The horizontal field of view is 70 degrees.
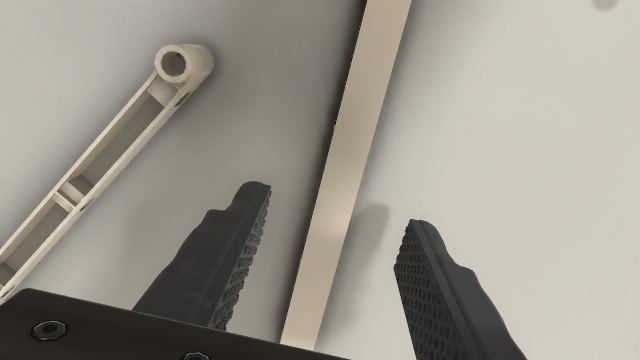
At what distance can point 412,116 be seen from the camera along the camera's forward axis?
8.69 inches

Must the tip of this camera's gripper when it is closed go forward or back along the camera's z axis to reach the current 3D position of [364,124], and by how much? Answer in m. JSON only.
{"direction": "forward", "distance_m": 0.023}

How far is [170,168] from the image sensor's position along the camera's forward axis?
0.759ft

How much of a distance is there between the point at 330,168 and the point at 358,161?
0.013m

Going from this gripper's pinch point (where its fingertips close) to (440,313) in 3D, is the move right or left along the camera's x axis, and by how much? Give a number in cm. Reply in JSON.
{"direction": "right", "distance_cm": 2.7}

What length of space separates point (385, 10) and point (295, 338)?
167mm

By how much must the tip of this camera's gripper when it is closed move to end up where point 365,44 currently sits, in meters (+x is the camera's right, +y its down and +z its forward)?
(0.014, -0.078, 0.013)

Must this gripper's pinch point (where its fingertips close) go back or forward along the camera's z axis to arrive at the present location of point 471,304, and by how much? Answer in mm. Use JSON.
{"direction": "back", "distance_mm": 62}

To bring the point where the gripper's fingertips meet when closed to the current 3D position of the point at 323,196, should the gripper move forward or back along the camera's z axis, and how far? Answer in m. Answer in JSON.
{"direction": "forward", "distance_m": 0.033}

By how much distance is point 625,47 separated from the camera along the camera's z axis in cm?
20.9

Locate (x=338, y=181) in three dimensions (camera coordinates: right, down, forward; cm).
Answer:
(0.9, 0.1, 21.5)

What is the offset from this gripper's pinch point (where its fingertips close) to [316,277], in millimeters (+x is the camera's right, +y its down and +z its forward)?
(-7, 29, 45)

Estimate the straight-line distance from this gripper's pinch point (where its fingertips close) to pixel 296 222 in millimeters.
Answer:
56

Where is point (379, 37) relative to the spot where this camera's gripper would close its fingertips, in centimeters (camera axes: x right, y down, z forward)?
(2.0, -8.1, 1.2)

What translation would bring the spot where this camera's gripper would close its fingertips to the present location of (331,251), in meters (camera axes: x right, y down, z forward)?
(0.000, 0.016, 0.041)

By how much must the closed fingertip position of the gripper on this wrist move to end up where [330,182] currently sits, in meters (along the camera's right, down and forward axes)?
(-0.001, -0.018, 0.031)

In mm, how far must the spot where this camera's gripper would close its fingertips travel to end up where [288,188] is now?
55

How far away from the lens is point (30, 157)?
0.760 ft

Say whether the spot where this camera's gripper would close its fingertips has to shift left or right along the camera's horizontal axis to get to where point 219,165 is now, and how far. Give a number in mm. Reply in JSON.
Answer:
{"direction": "left", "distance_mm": 56}
